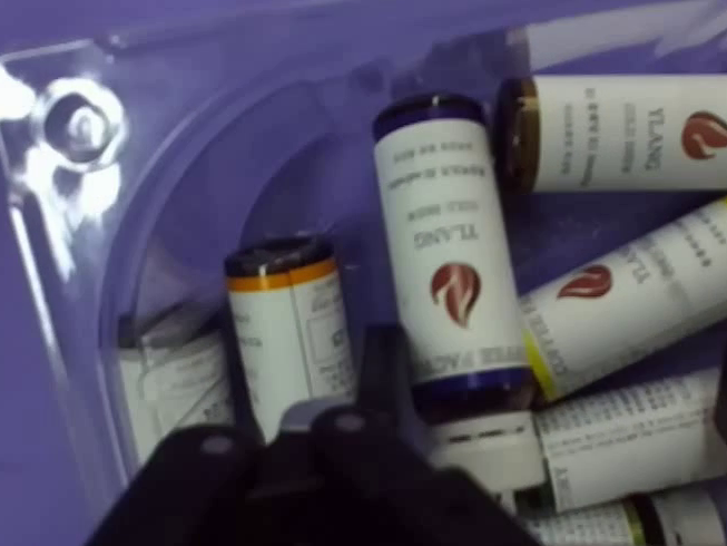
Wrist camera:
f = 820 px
**Find the distance between the surface at 516,126 and the camera. (Unit: inches)**
It's 6.2 inches away.

**Tell me whether the surface at 134,210 is closer to the camera than the blue-banded bottle seen at 448,243.**
No

**Does the camera see the surface at 371,471 from a shorter distance than the orange-banded bottle seen at 286,331?**
Yes

**Compute the norm of the vector from the blue-banded bottle seen at 448,243 to the orange-banded bottle seen at 286,331. (Unit: inches)**
Roughly 1.5 inches in a straight line.

**How far off is the surface at 503,283 from whoever took this picture, in inches?**
It's about 6.3 inches away.

